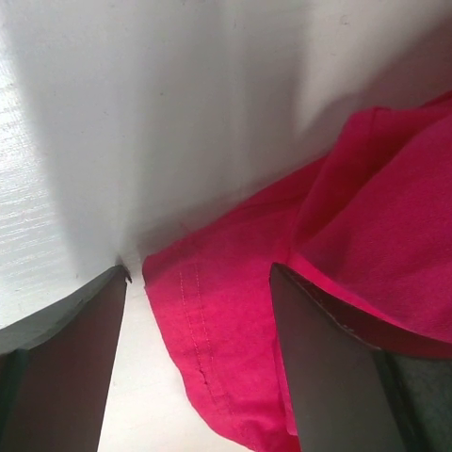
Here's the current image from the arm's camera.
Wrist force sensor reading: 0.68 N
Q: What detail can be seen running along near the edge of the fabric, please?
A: Lines of stitching
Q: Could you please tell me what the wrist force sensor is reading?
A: The wrist force sensor is reading 0.68 N.
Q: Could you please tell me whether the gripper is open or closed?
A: It is open.
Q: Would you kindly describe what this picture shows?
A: A folded piece of plain pinkish-red cloth lies on a white surface, with two dark gripper fingers at the bottom of the view.
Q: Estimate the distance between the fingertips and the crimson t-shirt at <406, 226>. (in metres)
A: About 0.077 m.
